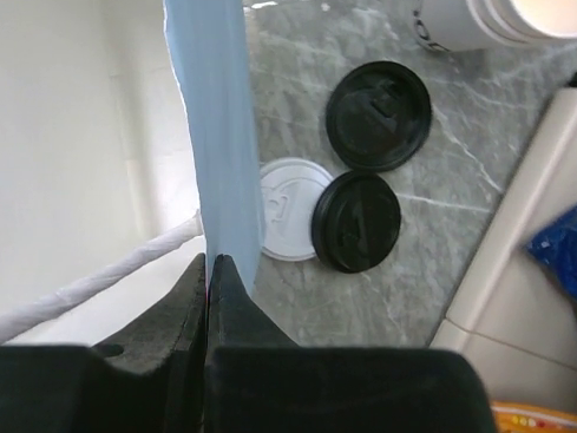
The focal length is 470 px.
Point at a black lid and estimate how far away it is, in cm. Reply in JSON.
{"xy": [380, 105], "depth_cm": 39.8}
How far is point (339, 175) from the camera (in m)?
0.414
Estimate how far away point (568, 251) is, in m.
0.376
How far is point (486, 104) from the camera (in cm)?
41.4
